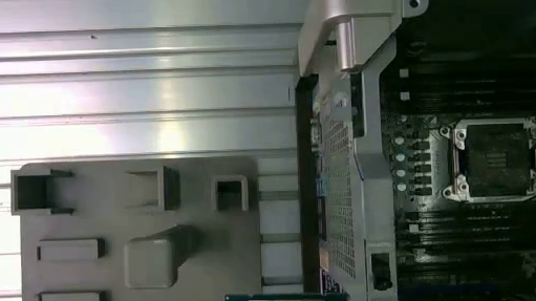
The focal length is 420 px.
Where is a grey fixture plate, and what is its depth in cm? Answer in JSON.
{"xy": [136, 267], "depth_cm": 24.0}
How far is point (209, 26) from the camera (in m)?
0.390
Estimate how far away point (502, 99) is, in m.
0.375
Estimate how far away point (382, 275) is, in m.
0.220
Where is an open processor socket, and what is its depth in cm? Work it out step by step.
Pixel: (493, 158)
Endpoints: (450, 162), (534, 159)
Apparent span = √((534 - 450)² + (162 - 159)²) = 84 px
Actual span ≈ 7.9 cm
Depth = focal length × actual span / apparent span = 420 × 7.9 / 84 = 39.5 cm
